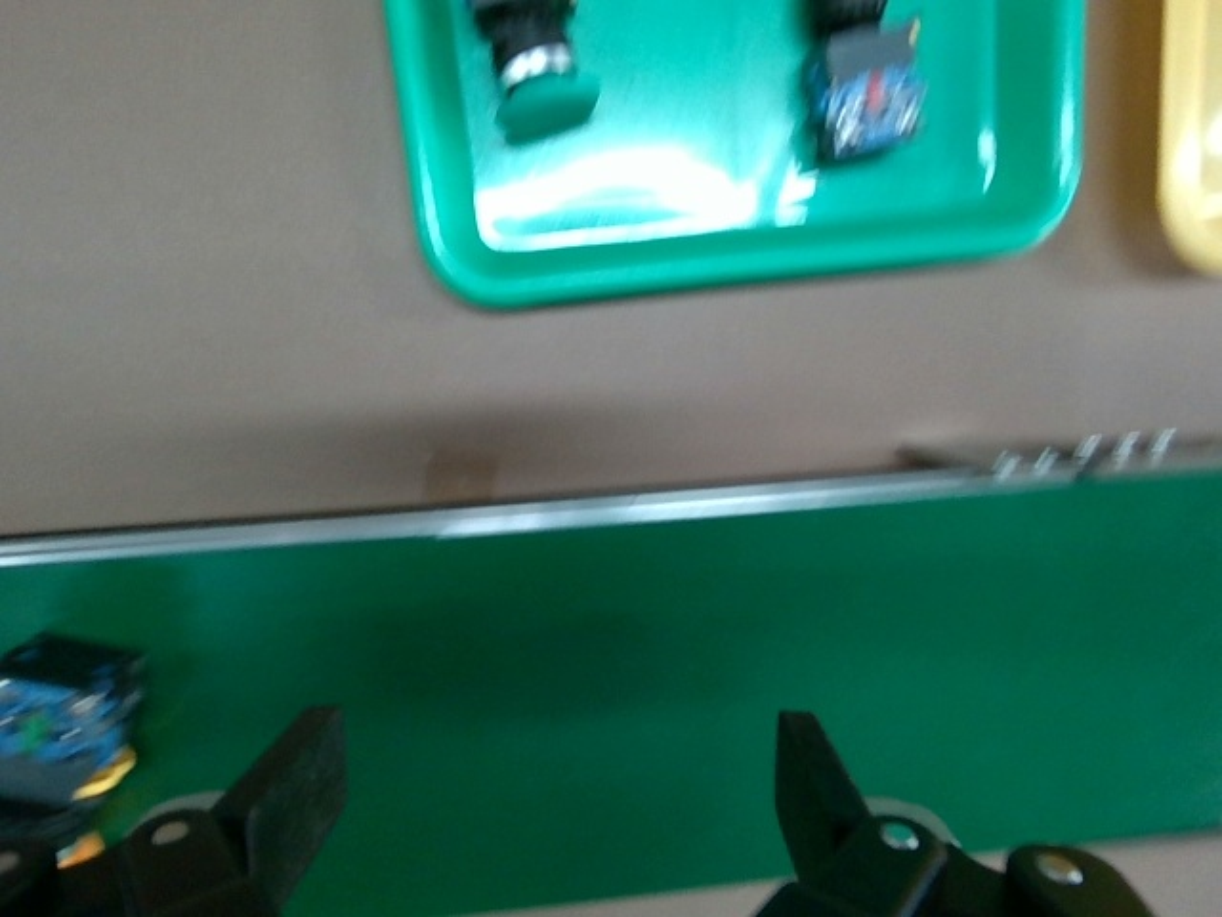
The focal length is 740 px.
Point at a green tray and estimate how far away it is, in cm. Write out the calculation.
Position in the image: (690, 186)
Opposite edges: (407, 154), (1079, 154)
Apparent span = 1079 - 407 = 672 px
Actual span ≈ 25.5 cm
Depth = focal length × actual span / apparent span = 740 × 25.5 / 672 = 28.1 cm
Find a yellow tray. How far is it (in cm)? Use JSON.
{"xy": [1190, 172], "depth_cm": 28.1}
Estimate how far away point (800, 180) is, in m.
0.298
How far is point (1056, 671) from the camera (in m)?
0.272
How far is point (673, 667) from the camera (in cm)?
25.9
